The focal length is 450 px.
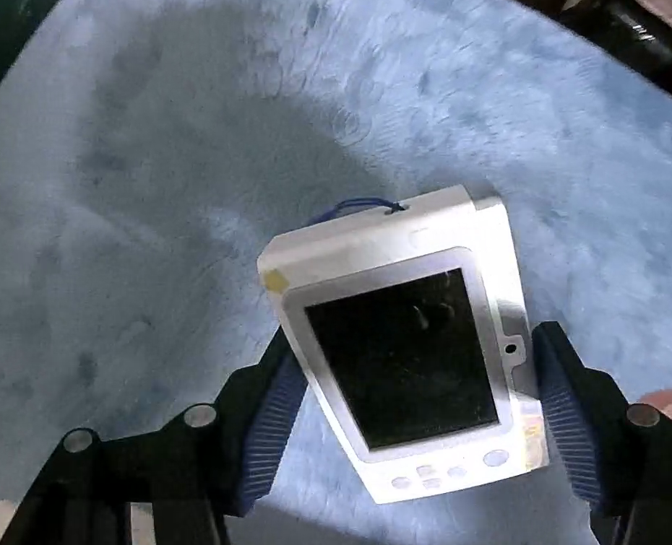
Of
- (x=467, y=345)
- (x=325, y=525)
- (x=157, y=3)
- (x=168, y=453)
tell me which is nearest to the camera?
(x=168, y=453)

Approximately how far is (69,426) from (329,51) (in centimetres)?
28.2

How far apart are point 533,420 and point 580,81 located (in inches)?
10.62

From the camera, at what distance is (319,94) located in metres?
0.253

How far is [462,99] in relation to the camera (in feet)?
0.847

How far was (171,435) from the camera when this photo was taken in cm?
7.8

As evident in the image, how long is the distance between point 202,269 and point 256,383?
0.155 meters

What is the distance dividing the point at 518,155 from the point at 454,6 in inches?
4.79

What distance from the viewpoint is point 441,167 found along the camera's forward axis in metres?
0.252

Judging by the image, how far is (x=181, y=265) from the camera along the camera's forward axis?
237 mm

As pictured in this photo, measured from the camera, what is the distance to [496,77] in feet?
0.860

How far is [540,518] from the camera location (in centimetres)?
22.7

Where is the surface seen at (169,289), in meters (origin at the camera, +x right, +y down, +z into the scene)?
(-0.093, 0.011, 0.235)

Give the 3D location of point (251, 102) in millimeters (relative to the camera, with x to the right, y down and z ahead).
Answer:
(-53, -100, 250)

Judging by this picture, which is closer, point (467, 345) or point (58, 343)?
point (467, 345)

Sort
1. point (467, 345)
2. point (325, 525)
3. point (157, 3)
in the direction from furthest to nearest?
point (157, 3), point (325, 525), point (467, 345)

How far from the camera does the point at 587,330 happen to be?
0.800 ft

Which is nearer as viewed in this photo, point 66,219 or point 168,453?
point 168,453

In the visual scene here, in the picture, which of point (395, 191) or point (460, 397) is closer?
point (460, 397)

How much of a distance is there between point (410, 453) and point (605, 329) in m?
0.198

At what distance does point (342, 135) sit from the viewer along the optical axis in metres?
0.251

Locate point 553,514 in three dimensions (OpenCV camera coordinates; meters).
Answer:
(0.127, 0.160, 0.228)

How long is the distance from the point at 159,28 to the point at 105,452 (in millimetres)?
274
